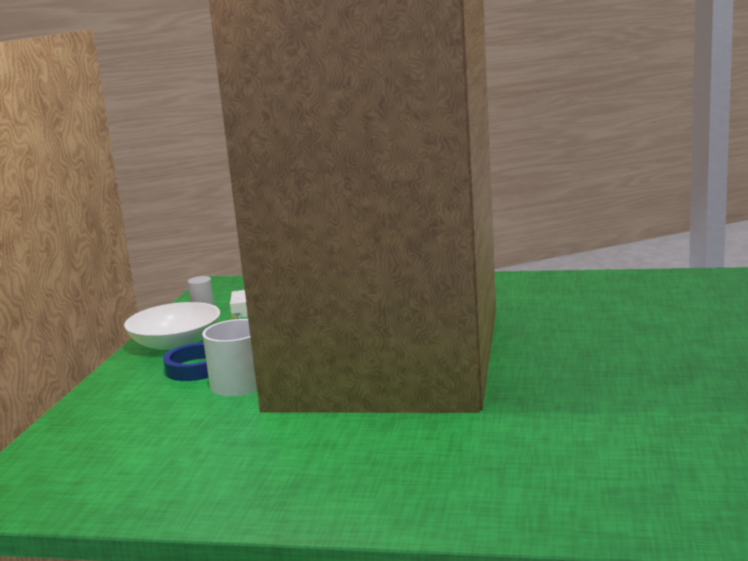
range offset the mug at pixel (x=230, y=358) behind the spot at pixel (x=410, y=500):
0.29 m
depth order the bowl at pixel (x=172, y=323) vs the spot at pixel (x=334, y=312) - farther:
the bowl at pixel (x=172, y=323)
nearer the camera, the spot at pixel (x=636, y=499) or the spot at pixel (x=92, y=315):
the spot at pixel (x=636, y=499)
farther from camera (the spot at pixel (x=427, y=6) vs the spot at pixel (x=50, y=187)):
the spot at pixel (x=50, y=187)
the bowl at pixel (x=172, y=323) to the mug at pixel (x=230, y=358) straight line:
0.33 m
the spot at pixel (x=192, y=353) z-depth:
1.50 m
